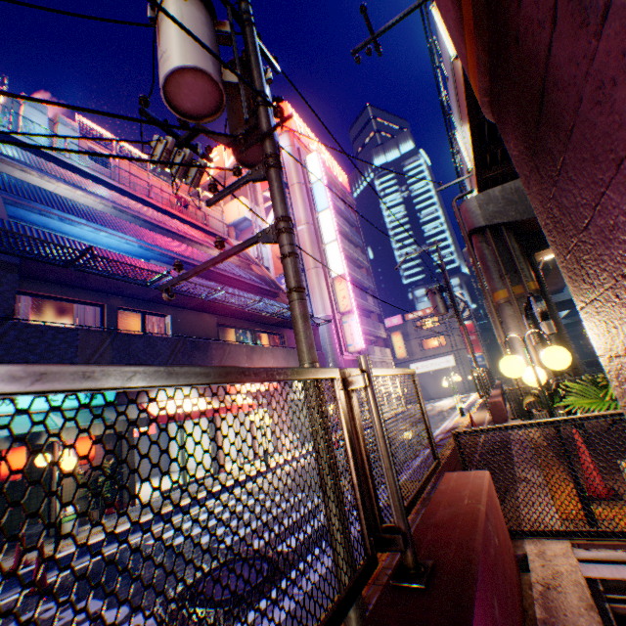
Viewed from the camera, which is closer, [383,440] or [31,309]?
[383,440]

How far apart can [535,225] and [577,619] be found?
13.9 metres

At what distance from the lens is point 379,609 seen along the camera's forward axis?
1.59 meters

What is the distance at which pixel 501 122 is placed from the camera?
9.80 feet

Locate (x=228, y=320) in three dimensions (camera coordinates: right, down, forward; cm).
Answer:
(-444, 38, 1642)

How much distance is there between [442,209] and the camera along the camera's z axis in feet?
248

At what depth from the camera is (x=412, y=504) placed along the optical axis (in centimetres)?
260

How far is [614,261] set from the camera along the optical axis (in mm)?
1722

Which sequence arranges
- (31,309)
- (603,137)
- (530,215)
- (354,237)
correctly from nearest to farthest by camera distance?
1. (603,137)
2. (31,309)
3. (530,215)
4. (354,237)

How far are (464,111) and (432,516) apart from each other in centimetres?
1101

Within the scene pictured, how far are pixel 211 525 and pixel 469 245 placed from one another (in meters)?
14.2

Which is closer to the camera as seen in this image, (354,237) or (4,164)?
(4,164)

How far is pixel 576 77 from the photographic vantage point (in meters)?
1.47

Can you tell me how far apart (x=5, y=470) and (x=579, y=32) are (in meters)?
12.1

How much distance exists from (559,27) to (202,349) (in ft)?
42.3

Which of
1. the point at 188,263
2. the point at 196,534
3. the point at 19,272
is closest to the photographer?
the point at 196,534

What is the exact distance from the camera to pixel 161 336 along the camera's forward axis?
1127 centimetres

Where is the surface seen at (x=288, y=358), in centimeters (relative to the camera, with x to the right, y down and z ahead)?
(-141, 257, 1772)

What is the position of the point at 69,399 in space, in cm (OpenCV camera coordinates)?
(-715, 255, 921)

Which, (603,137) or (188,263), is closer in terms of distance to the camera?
(603,137)

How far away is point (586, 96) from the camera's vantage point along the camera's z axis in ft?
4.73

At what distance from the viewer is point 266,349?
1627 centimetres

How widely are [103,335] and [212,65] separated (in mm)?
8524
